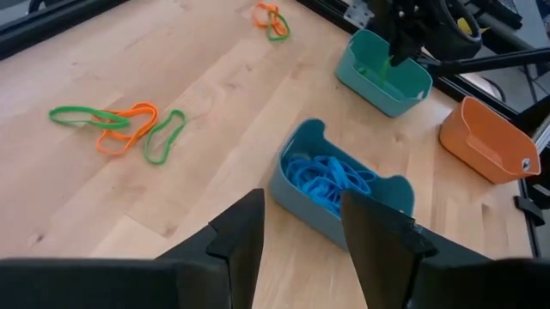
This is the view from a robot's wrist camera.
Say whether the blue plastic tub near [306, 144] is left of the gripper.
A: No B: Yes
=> A
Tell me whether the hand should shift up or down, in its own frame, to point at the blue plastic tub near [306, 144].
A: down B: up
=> A
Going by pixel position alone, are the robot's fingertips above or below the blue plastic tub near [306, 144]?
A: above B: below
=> B
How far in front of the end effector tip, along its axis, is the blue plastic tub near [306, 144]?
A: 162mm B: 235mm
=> B
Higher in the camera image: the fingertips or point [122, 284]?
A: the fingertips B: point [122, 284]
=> A
